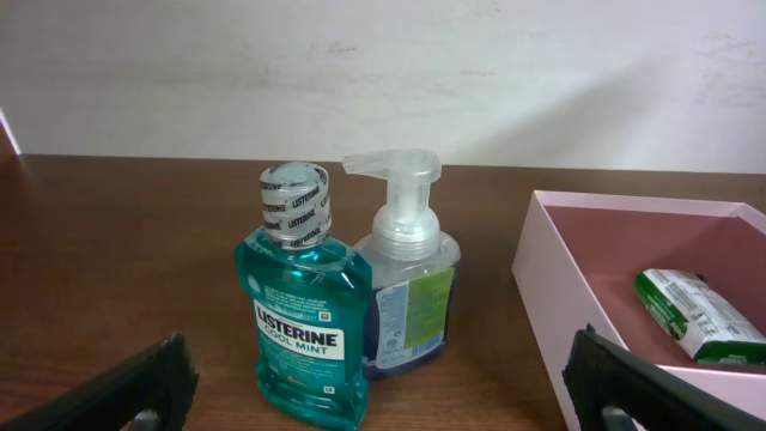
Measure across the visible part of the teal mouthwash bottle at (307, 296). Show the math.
Real size ~ 6.5 cm
Opposite edges: (250, 296), (370, 296)
Size in pixels = 370 - 250 = 120 px
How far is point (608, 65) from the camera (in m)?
0.56
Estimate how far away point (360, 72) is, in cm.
55.7
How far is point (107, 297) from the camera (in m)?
0.35
